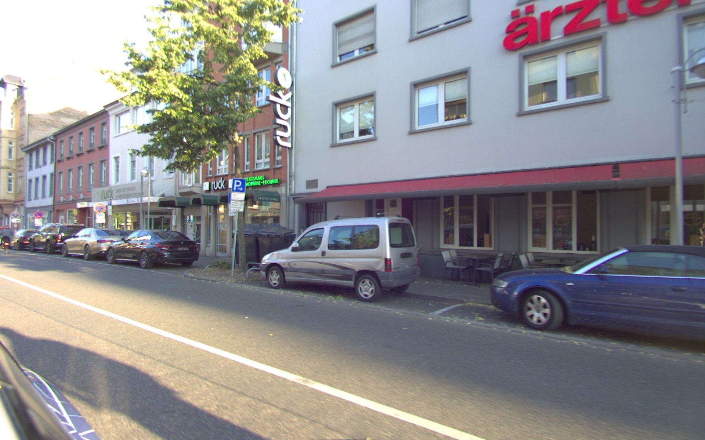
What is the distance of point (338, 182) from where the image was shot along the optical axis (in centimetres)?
1393

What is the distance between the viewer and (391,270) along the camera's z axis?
739 cm

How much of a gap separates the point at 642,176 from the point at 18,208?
53736 mm

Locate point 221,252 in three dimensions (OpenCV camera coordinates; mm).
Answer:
(-6479, 1699, 18946)

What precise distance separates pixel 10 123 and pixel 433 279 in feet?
174

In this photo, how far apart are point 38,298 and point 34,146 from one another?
38.5 m

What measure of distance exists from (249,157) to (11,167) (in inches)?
1644

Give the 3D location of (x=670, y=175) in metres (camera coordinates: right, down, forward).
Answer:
(6.02, -0.78, 6.82)

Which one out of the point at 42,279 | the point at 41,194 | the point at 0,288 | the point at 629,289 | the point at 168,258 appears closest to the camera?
the point at 629,289

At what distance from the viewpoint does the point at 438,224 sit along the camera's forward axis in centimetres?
1153

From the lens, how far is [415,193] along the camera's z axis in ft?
32.5

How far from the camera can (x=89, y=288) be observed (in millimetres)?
8847

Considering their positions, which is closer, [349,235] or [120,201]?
[349,235]

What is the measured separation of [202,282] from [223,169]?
29.7ft

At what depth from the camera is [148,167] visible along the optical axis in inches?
920

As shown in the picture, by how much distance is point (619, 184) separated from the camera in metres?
7.22

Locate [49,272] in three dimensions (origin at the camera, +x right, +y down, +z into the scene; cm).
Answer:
(-969, 169, 1191)

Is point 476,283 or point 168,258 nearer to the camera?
point 476,283

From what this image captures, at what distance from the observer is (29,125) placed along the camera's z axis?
39310mm

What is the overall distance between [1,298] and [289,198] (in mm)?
9548

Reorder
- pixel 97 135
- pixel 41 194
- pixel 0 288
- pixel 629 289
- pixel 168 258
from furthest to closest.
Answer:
pixel 41 194, pixel 97 135, pixel 168 258, pixel 0 288, pixel 629 289

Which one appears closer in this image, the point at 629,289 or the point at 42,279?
the point at 629,289

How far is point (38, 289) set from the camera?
27.5 feet
